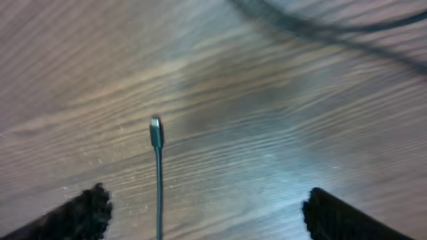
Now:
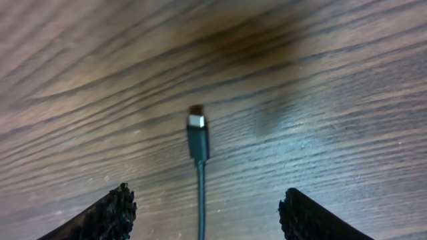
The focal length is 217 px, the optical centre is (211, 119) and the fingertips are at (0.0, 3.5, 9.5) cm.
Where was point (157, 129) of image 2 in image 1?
[133, 127]
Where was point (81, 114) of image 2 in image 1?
[89, 116]
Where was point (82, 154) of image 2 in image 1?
[86, 143]
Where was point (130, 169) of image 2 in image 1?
[116, 154]
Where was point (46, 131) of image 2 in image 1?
[66, 126]
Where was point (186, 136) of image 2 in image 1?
[149, 132]
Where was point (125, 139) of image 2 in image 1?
[113, 133]
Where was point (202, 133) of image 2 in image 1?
[157, 130]
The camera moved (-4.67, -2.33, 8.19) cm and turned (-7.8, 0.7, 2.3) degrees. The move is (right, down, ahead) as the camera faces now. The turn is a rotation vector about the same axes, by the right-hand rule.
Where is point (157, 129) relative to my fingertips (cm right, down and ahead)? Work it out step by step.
In image 1: (133, 127)
Lens distortion: small
With the camera's turn undone = (133, 127) rotated by (7.8, -0.7, -2.3) degrees = (130, 101)
Shift in y = 101 - 129 = -28 px
Pixels from centre = 101 - 119 = -18 px
Depth = (focal length * move down - pixels from centre * move ahead) / shift = (217 * (-2.33) - (-18) * 8.19) / (-28) = (-505.61 - (-147.42)) / (-28) = -358.19 / (-28) = 12.8 cm
Right of the camera = (x - centre x) * depth / focal length = (157 - 211) * 12.8 / 217 = -3.2 cm
Down from the camera = (y - centre y) * depth / focal length = (129 - 119) * 12.8 / 217 = 0.6 cm
Offset = (right, down, depth) - fingertips = (-3.2, 0.6, 12.8) - (0.0, 3.5, 9.5) = (-3.2, -2.9, 3.3) cm
Between the fingers? no
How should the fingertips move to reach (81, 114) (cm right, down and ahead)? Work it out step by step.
In image 1: (89, 116)
Lens distortion: small
With the camera's turn undone = (89, 116) rotated by (7.8, -0.7, -2.3) degrees = (84, 91)
Shift in y = 91 - 114 = -23 px
Pixels from centre = 91 - 119 = -28 px
Depth = (focal length * move down - pixels from centre * move ahead) / shift = (217 * (-2.33) - (-28) * 8.19) / (-23) = (-505.61 - (-229.32)) / (-23) = -276.29 / (-23) = 12.0 cm
Right of the camera = (x - centre x) * depth / focal length = (81 - 211) * 12.0 / 217 = -7.2 cm
Down from the camera = (y - centre y) * depth / focal length = (114 - 119) * 12.0 / 217 = -0.3 cm
Offset = (right, down, depth) - fingertips = (-7.2, -0.3, 12.0) - (0.0, 3.5, 9.5) = (-7.2, -3.8, 2.5) cm
Between the fingers? no
